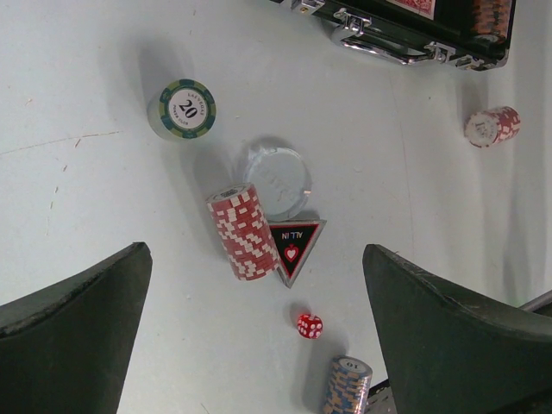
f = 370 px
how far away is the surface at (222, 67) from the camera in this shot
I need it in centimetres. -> About 29.1 cm
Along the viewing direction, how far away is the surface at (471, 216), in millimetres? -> About 460 mm
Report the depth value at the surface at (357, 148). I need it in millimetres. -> About 364 mm
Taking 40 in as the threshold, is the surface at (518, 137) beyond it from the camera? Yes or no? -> No
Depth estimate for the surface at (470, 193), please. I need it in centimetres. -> About 45.5 cm
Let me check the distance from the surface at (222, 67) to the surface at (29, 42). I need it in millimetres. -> About 131 mm
